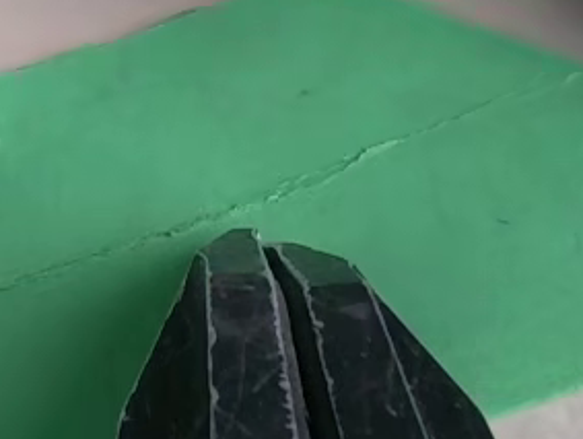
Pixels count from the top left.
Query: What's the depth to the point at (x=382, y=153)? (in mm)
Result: 116 millimeters
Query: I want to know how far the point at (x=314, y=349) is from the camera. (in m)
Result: 0.072 meters
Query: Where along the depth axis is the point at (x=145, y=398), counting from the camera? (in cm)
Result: 7.2 centimeters
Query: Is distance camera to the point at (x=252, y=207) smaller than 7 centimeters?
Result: No
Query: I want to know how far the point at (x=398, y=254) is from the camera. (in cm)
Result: 10.8 centimeters
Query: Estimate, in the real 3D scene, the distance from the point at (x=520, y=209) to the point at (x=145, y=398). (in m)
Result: 0.060 meters
